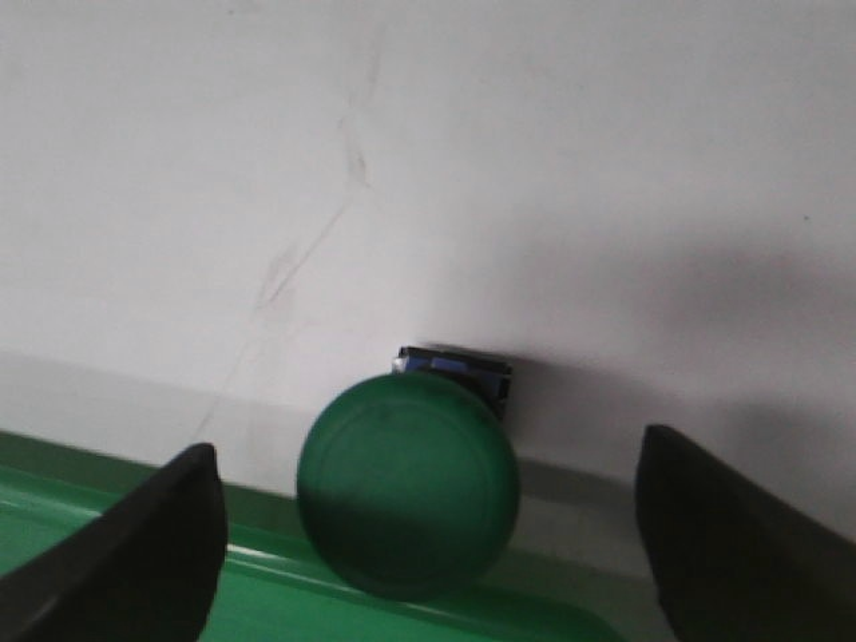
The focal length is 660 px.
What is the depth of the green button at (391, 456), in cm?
11.2
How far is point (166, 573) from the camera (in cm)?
9.3
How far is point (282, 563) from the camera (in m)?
0.165
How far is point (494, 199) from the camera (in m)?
0.188
